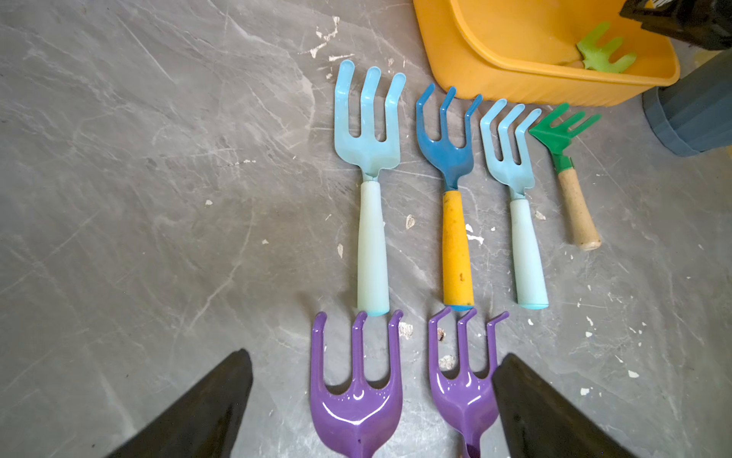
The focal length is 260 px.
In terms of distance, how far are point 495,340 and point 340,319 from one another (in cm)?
15.2

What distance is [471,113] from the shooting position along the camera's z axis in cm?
28.9

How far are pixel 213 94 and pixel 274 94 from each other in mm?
49

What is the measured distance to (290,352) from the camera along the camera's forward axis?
0.619ft

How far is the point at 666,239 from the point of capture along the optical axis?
0.358m

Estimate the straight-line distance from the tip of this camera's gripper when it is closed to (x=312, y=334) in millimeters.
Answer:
110

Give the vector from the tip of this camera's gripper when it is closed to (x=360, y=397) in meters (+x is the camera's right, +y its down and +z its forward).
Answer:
(-0.006, 0.072, 0.095)

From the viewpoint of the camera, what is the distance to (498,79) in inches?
10.47

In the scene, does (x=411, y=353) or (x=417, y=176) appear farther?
(x=417, y=176)

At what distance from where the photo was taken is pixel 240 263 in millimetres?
192

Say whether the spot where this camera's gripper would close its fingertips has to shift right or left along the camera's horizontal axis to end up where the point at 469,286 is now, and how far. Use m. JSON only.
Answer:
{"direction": "right", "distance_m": 0.086}

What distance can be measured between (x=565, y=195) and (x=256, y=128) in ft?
1.119

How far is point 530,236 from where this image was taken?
258 millimetres

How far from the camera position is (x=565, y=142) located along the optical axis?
13.09 inches

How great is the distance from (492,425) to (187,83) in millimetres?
375

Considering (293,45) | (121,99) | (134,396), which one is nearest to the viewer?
(134,396)

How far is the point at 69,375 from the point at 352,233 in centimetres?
19.4

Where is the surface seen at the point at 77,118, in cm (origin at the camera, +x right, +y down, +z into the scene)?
(-20.6, -6.8, 18.1)

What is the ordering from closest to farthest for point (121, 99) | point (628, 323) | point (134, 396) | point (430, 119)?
point (134, 396) → point (121, 99) → point (430, 119) → point (628, 323)

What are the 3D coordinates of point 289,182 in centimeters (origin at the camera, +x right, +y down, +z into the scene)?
(-6.6, -3.1, 21.7)

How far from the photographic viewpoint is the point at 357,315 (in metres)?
0.189

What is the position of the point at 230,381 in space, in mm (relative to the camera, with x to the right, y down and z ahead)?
(-47, 51, 88)

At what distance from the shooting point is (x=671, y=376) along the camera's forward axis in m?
0.300

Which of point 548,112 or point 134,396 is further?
point 548,112

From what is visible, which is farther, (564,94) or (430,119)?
(564,94)

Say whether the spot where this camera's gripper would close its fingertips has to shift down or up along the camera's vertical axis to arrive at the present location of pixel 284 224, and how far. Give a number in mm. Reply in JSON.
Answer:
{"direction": "up", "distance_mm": 49}

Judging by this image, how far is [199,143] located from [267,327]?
0.144m
